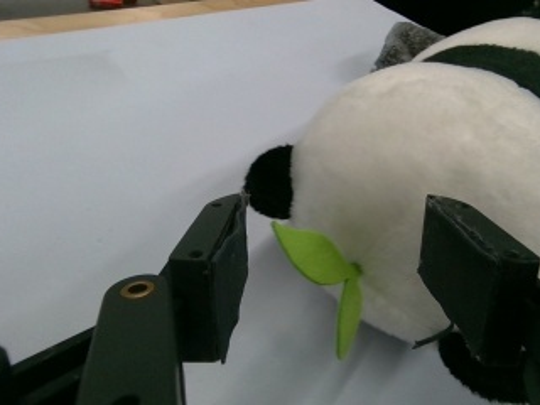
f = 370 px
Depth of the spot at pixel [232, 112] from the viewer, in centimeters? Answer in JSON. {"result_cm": 28.0}
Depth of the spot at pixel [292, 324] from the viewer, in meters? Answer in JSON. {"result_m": 0.176}
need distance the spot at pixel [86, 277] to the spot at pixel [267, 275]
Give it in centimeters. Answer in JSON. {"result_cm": 8.3}
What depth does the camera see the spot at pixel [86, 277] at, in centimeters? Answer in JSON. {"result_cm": 17.2}
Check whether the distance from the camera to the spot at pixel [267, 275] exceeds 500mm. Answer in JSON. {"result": false}
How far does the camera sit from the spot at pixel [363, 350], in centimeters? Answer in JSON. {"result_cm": 17.4}
